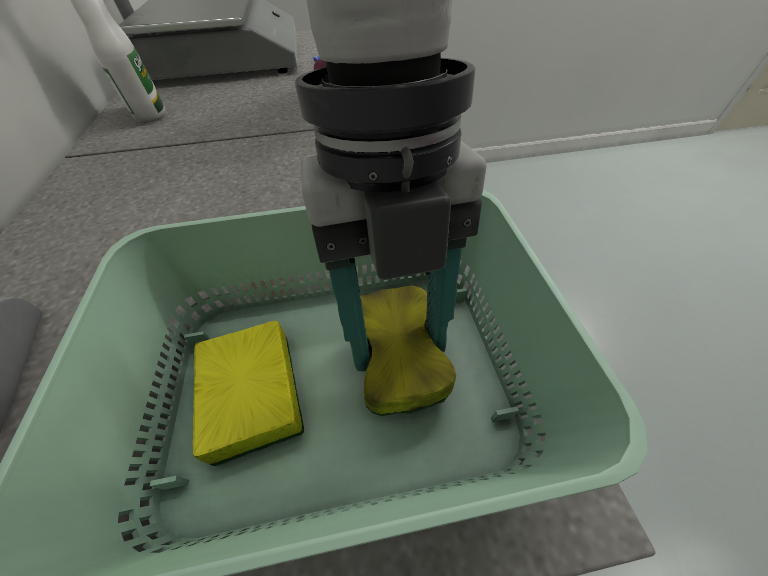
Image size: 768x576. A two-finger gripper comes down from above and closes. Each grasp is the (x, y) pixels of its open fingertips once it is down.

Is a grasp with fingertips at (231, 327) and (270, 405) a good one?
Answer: No

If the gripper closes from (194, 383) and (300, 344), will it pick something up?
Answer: Yes

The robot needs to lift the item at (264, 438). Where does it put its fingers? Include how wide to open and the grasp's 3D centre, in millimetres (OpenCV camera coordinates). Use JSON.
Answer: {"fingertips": [[194, 460], [312, 402]], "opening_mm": 88, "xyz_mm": [-95, 105, 240]}

